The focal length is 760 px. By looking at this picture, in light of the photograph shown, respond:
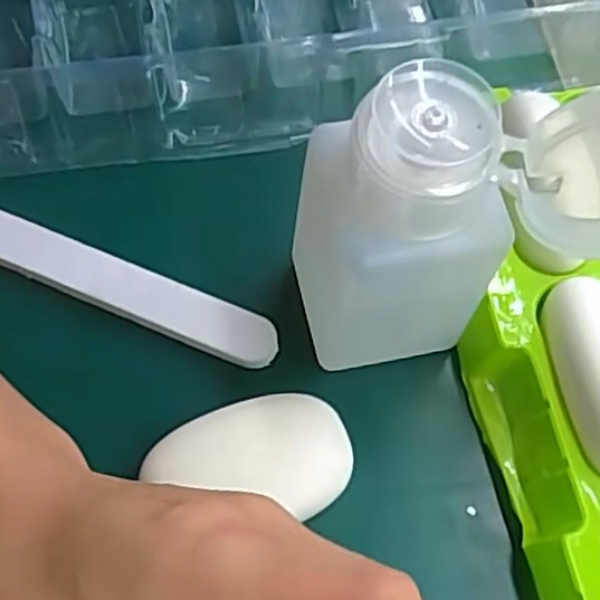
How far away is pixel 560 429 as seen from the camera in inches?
9.66

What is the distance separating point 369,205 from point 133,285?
4.44 inches

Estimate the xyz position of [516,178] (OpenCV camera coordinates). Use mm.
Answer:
(54, -30, 196)

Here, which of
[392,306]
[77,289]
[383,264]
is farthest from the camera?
[77,289]

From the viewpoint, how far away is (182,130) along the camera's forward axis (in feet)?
1.000

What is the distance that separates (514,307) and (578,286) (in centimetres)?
2.3

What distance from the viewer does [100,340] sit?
288 millimetres

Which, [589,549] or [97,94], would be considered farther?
[97,94]

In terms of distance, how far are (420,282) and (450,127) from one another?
48 millimetres

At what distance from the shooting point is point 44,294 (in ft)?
0.952

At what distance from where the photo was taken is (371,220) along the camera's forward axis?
207mm

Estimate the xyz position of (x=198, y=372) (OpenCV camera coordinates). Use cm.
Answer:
(-3.8, 2.8, 28.4)

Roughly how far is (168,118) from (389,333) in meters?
0.122

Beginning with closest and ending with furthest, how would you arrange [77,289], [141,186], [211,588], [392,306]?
[211,588], [392,306], [77,289], [141,186]

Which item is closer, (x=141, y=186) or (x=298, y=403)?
(x=298, y=403)

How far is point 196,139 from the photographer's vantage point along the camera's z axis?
307 mm

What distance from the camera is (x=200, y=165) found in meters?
0.308

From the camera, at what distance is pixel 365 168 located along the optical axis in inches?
7.78

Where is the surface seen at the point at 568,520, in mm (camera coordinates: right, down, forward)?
(83, 68, 233)

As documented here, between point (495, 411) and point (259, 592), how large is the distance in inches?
6.09

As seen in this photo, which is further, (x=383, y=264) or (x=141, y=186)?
(x=141, y=186)

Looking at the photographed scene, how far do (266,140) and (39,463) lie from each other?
171 mm

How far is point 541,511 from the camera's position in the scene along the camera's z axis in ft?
0.805
